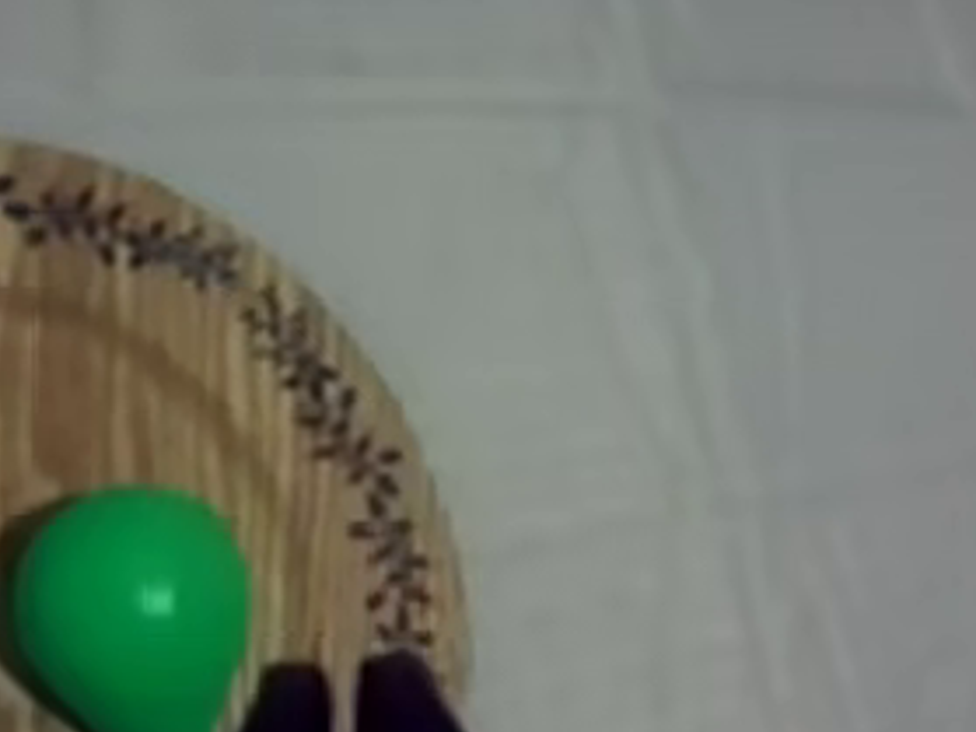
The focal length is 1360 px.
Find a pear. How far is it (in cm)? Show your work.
Location: (127, 618)
Edge pixels: (35, 519), (229, 701)
Span in the image = √((229 − 35)² + (701 − 519)²) = 266 px
True span ≈ 8.3 cm
Depth = focal length × true span / span in the image = 1360 × 8.3 / 266 = 42.4 cm
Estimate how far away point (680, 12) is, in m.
0.625
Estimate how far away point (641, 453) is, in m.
0.531
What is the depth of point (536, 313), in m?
0.536
